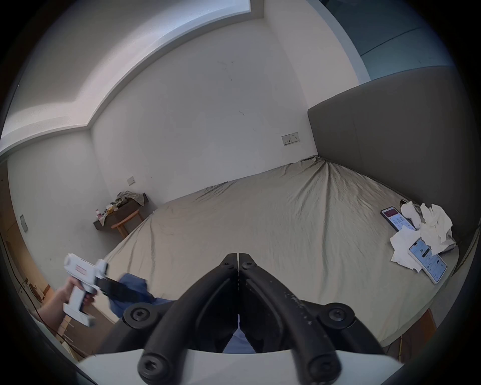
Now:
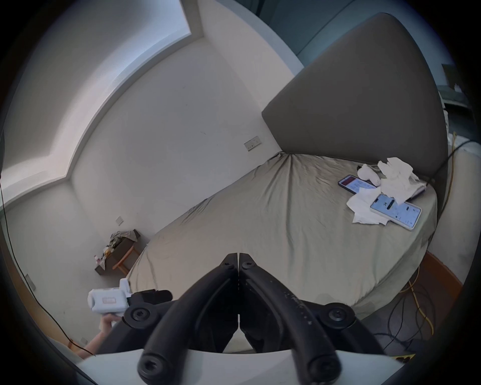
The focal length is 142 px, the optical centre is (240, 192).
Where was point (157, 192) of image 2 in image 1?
[177, 161]
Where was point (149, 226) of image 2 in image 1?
[160, 193]
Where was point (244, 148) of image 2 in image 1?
[280, 141]
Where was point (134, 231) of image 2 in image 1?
[144, 194]
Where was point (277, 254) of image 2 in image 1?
[309, 274]
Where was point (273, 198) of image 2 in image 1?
[308, 205]
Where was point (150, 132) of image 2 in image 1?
[185, 99]
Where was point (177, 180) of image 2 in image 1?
[201, 155]
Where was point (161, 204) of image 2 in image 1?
[179, 175]
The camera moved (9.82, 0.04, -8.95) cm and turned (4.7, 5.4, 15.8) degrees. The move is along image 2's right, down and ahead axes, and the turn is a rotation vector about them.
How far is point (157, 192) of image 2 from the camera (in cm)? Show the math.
Same point in image 1: (177, 161)
Lens distortion: too large to triangulate
Estimated depth: about 157.4 cm
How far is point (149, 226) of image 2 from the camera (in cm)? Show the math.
Same point in image 1: (160, 193)
Lens distortion: too large to triangulate
Estimated depth: about 169.8 cm
